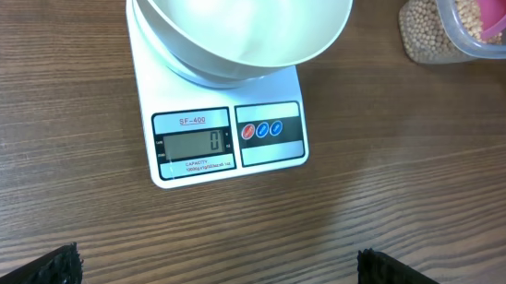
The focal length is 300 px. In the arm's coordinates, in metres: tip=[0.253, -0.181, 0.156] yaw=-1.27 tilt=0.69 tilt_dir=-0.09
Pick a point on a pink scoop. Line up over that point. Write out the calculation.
Pink scoop: pixel (494, 9)
Where the gripper would land: (164, 230)
Offset right in the picture ≈ 0.340 m
Offset up in the picture ≈ 0.238 m
Picture right, in the arm's axes = (cos(yaw), sin(yaw)) = (cos(-1.27), sin(-1.27)) = (0.296, -0.955)
Picture up, in the arm's axes = (-sin(yaw), cos(yaw)) = (0.955, 0.296)
Move = offset right * picture right + offset up * picture up = 0.340 * (0.296, -0.955) + 0.238 * (0.955, 0.296) = (0.328, -0.254) m
Target = tip + move = (0.253, -0.181) + (0.328, -0.254) = (0.581, -0.435) m
Length of the move = sqrt(0.328^2 + (-0.254)^2) = 0.415 m
Lined up before moving (within 0.02 m)? 0.415 >= 0.02, so no
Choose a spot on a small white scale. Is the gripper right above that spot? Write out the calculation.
Small white scale: pixel (224, 128)
Where the gripper would land: (164, 230)
Offset right in the picture ≈ 0.046 m
Offset up in the picture ≈ 0.088 m
Picture right, in the arm's axes = (cos(yaw), sin(yaw)) = (cos(-1.27), sin(-1.27)) = (0.296, -0.955)
Picture up, in the arm's axes = (-sin(yaw), cos(yaw)) = (0.955, 0.296)
Move = offset right * picture right + offset up * picture up = 0.046 * (0.296, -0.955) + 0.088 * (0.955, 0.296) = (0.098, -0.018) m
Target = tip + move = (0.253, -0.181) + (0.098, -0.018) = (0.351, -0.199) m
Length of the move = sqrt(0.098^2 + (-0.018)^2) = 0.100 m
Lined up (within 0.02 m)? 0.100 >= 0.02, so no
